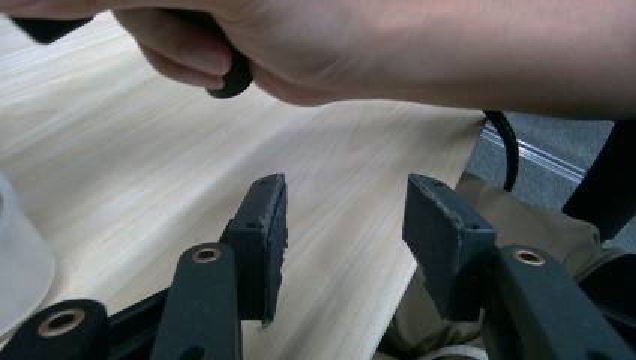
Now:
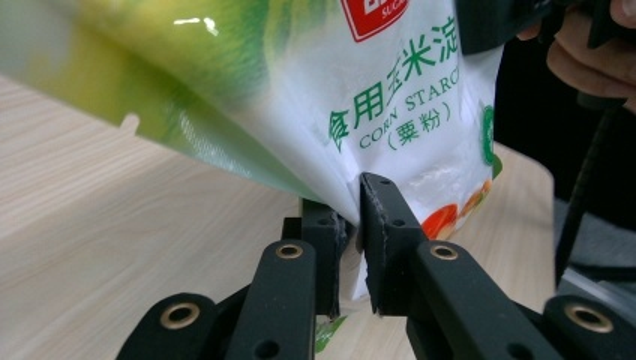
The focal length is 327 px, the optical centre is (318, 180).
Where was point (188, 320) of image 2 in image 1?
on the gripper
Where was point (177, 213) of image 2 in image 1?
hidden
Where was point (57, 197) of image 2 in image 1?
hidden
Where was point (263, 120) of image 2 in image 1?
out of view
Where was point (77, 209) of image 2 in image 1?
hidden
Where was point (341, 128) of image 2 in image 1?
out of view
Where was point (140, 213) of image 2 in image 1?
hidden
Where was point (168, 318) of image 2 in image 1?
on the gripper
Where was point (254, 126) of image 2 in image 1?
out of view
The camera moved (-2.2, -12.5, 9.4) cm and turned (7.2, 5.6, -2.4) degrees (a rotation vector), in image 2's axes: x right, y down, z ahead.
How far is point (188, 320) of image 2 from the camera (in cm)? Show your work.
In image 1: it moves with the camera, so can't triangulate
Estimated depth ≈ 5.5 cm
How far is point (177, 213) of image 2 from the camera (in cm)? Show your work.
In image 1: hidden, so can't triangulate
Estimated depth ≈ 20.8 cm
